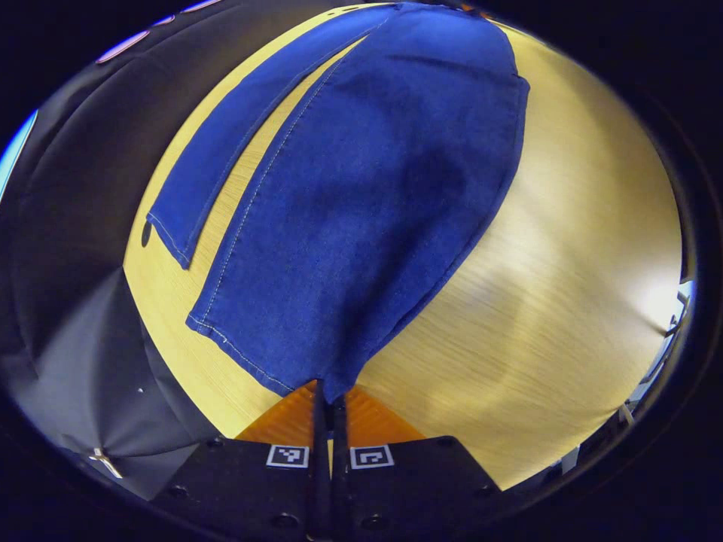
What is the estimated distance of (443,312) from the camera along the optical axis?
0.14m

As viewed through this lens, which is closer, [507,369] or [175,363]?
[507,369]

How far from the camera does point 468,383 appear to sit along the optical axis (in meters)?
0.12

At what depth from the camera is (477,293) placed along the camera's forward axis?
0.13 metres

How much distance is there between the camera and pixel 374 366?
14.7 centimetres

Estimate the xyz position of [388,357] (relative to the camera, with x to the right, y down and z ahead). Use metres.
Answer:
(0.018, 0.063, 0.145)

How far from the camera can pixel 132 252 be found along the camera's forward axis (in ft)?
1.12

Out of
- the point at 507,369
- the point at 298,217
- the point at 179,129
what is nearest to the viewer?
the point at 507,369

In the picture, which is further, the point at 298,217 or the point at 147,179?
the point at 147,179

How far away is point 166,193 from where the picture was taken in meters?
0.28

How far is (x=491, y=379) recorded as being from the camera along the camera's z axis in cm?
12.0

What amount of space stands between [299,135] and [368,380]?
0.22 meters

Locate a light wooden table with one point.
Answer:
(544, 301)

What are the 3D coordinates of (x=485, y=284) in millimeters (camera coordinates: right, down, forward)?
(74, 8, 130)

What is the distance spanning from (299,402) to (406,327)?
0.261ft

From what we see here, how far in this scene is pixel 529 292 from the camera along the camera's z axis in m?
0.12

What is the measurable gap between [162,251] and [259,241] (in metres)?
0.26

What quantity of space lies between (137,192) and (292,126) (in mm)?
447
